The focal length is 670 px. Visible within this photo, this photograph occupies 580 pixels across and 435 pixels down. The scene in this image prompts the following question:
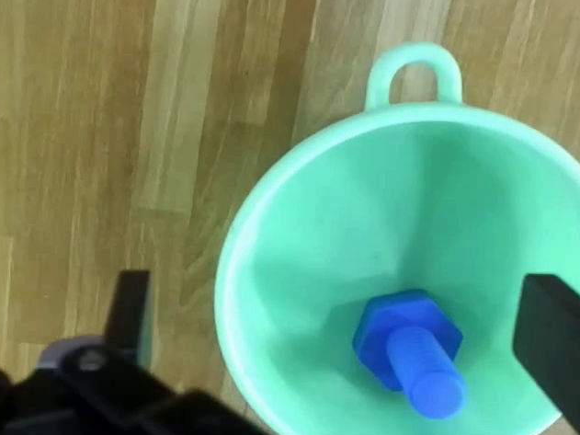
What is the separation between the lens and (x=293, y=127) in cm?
30.4

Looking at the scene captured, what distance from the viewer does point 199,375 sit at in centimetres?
33.6

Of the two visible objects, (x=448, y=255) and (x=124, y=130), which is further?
(x=448, y=255)

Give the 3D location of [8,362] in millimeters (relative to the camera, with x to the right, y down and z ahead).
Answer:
(-141, 73, 324)

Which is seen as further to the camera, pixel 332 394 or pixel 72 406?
pixel 332 394

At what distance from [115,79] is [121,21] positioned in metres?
0.025

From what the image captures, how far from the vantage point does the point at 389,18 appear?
29.4cm

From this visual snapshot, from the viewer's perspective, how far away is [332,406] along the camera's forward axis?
323 millimetres

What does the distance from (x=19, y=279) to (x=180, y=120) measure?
110 millimetres

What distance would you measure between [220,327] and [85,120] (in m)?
0.110

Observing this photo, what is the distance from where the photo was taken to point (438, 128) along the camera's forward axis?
304mm

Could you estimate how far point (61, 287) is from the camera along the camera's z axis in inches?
12.41

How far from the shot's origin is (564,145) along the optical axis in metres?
0.318

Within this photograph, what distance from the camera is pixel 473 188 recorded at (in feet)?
1.042

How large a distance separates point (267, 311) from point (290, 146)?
8.1cm

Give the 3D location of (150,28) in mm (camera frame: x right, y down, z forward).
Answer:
(-60, -82, 284)

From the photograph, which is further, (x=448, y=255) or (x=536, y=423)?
(x=448, y=255)

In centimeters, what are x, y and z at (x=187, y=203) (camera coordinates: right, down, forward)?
(-4.8, -0.6, 30.9)

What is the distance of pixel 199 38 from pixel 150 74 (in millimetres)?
27

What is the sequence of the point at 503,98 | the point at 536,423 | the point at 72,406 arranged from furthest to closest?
the point at 503,98
the point at 536,423
the point at 72,406

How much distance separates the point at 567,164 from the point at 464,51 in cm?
7.1

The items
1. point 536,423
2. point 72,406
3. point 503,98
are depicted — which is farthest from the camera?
point 503,98

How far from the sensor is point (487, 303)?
333 mm
